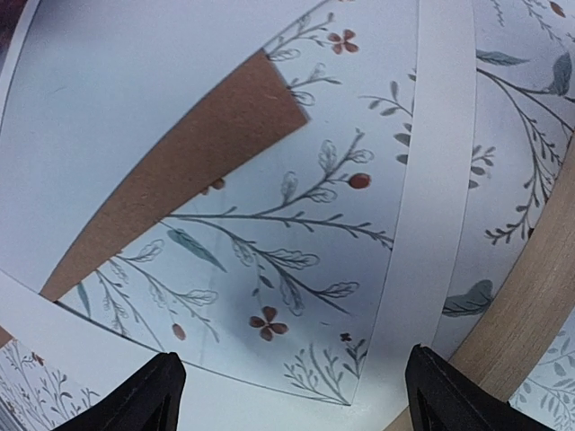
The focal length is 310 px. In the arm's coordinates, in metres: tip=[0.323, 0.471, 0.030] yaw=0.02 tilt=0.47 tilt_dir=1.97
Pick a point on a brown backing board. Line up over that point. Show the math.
Brown backing board: at (250, 111)
Spot straight below the gripper: (301, 347)
Error right in the image ≈ -0.018 m
Error up in the image ≈ 0.091 m
Image right, in the arm's axes = (cos(yaw), sin(yaw)) = (cos(0.02), sin(0.02)) = (1.000, 0.020)
Image up, in the arm's axes = (-sin(yaw), cos(yaw)) = (-0.020, 1.000)
Move = error right × image right + error up × image up = -0.018 × (1.000, 0.020) + 0.091 × (-0.020, 1.000) = (-0.020, 0.091) m
New position = tip + move = (0.323, 0.471) + (-0.020, 0.091) = (0.303, 0.562) m
Distance to move = √((-0.020)² + 0.091²) = 0.093 m
Lined up already (within 0.02 m)? 0.093 ≥ 0.02, so no
